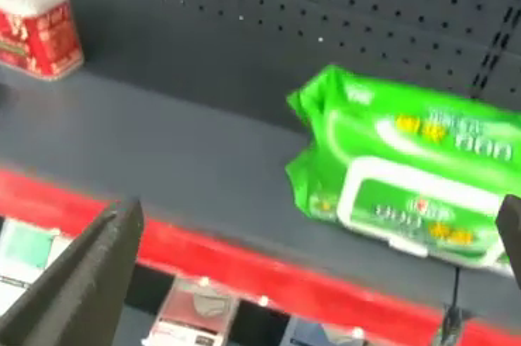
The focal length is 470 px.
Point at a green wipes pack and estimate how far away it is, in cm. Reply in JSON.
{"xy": [407, 170], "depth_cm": 28.7}
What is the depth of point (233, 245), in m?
0.351
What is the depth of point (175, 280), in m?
0.767
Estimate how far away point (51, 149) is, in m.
0.390
